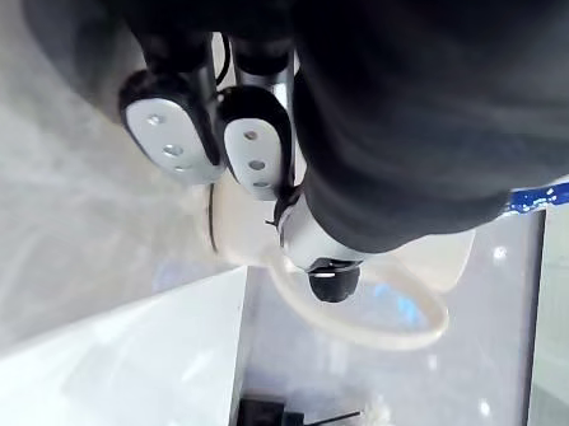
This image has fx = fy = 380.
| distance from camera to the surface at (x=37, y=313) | 11.9 centimetres. |
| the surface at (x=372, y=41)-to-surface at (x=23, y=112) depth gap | 3.6 centimetres. |
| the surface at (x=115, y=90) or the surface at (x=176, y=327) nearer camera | The surface at (x=115, y=90). |
